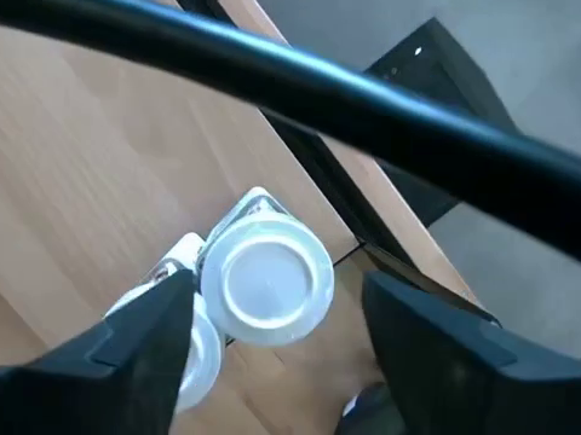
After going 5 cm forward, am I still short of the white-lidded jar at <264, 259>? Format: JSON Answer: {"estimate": false}
